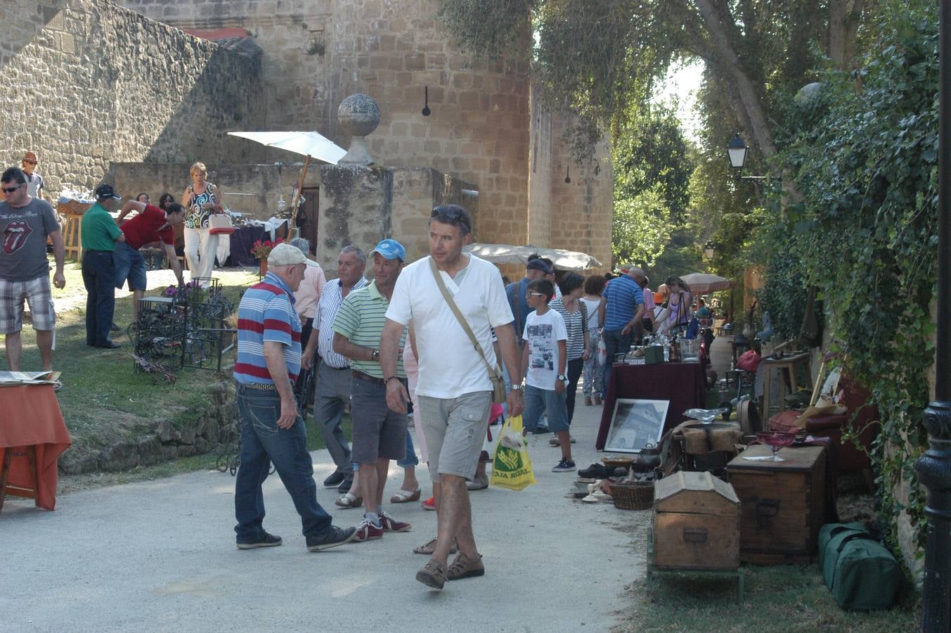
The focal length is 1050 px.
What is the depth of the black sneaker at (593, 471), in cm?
813.3
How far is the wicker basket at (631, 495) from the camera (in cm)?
732.0
